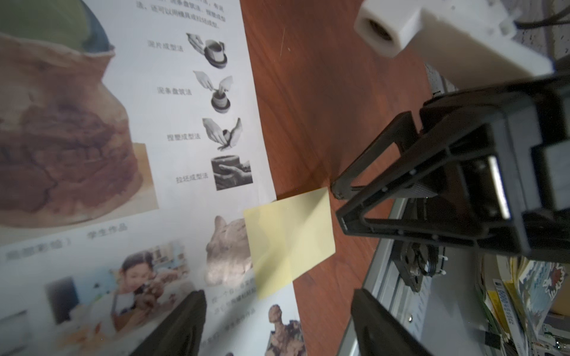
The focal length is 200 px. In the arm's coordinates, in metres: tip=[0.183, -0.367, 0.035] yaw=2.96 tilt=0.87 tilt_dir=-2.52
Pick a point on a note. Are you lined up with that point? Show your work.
Note: at (290, 243)
Where the gripper would land, going straight down: (254, 277)
Error right in the image ≈ 0.028 m
Error up in the image ≈ 0.015 m
Image right, in the arm's axes = (cos(yaw), sin(yaw)) = (cos(2.96), sin(2.96)) = (-0.984, 0.181)
Image up, in the arm's axes = (-sin(yaw), cos(yaw)) = (-0.181, -0.984)
Move = error right × image right + error up × image up = 0.028 × (-0.984, 0.181) + 0.015 × (-0.181, -0.984) = (-0.030, -0.010) m
Goal = tip + move = (0.183, -0.367) + (-0.030, -0.010) = (0.153, -0.377) m
Length of the move = √((-0.030)² + (-0.010)²) = 0.032 m
Lined up (within 0.02 m)? 0.032 ≥ 0.02, so no
